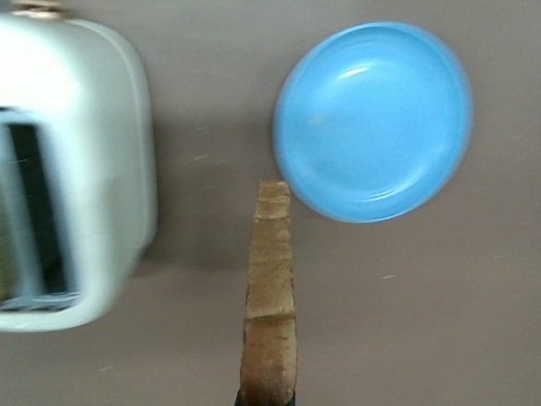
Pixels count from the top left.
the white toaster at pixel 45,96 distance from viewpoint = 10.2in
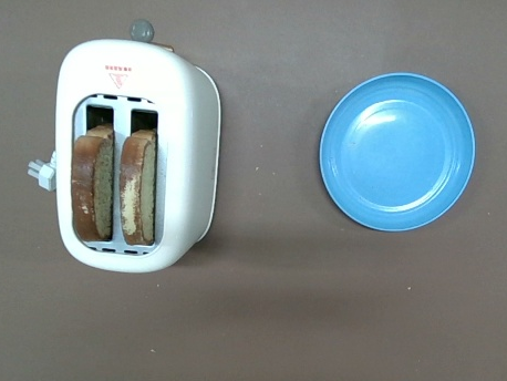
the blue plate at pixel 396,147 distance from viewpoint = 21.8in
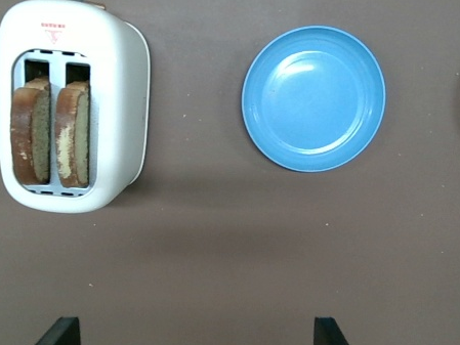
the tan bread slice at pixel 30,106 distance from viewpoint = 14.6in
